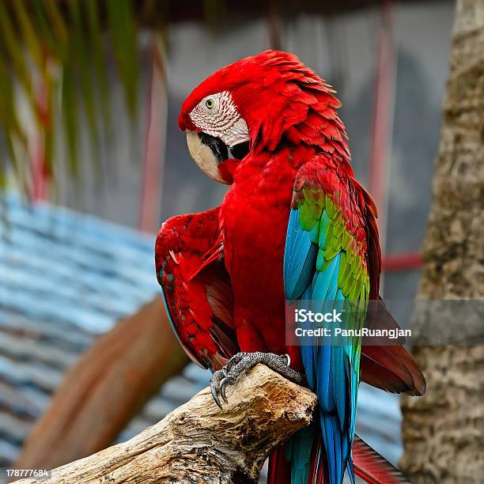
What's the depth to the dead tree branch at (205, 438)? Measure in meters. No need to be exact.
roughly 1.1 m
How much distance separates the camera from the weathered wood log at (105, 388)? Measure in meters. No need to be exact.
roughly 1.7 m
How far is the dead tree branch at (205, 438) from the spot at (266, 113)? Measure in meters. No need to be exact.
roughly 0.3 m
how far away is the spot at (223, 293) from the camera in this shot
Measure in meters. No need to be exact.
roughly 1.2 m
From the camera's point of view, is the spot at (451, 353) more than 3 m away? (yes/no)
no
